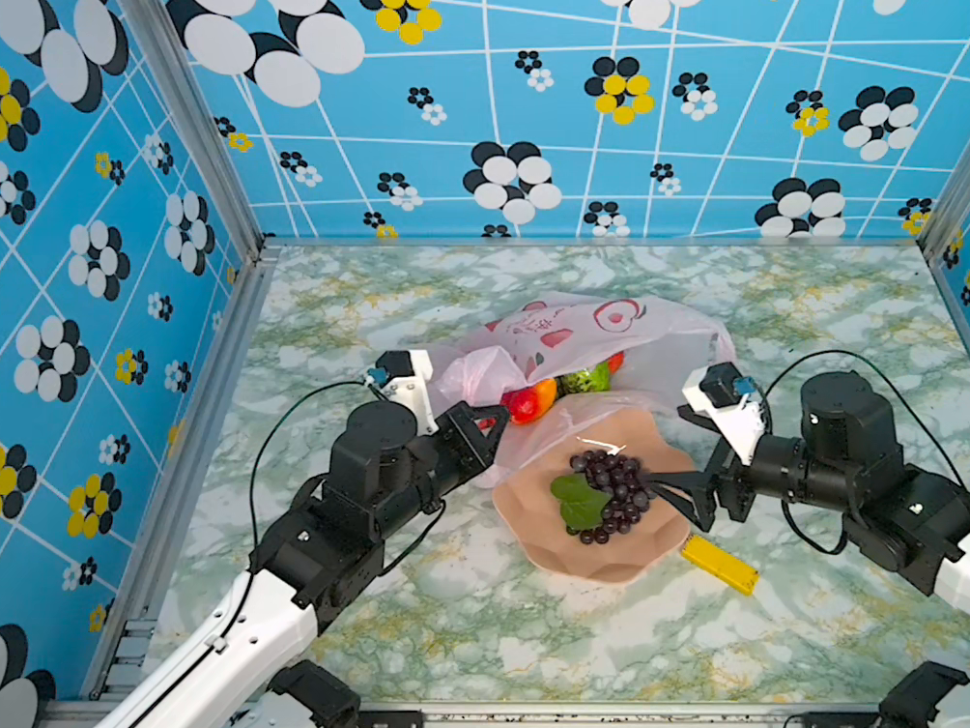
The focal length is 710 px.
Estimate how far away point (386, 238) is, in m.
1.278
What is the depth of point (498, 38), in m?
0.994
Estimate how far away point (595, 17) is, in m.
0.966
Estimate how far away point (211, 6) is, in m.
0.952
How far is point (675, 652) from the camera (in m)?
0.817
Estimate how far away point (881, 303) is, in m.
1.144
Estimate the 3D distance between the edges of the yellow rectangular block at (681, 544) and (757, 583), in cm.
10.0
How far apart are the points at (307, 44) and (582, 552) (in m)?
0.773
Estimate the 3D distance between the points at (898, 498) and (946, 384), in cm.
56.3
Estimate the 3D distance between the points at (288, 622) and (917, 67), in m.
1.038
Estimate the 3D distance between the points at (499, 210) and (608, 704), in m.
0.760
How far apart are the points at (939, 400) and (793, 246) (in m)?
0.351
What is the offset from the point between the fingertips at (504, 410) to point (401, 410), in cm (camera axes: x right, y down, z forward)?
-7.6, -2.4, -16.6
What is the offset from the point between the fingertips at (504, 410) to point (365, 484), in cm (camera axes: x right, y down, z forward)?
-9.6, 2.7, -20.7
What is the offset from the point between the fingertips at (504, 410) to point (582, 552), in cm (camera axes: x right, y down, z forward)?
8.8, 18.9, 10.6
